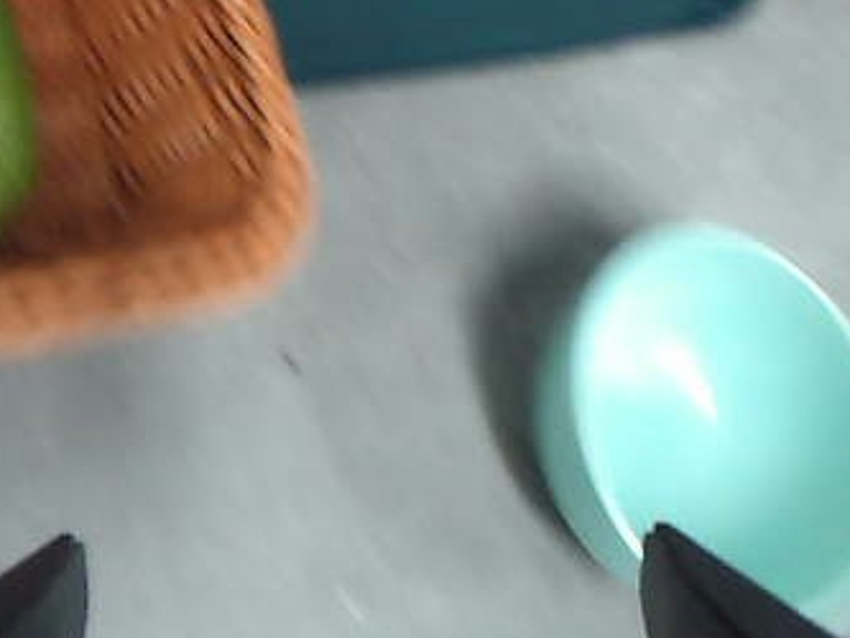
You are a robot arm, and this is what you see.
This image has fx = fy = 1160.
Is 10 cm more than the distance from the fingertips to the wicker basket at pixel column 202, row 57?
nope
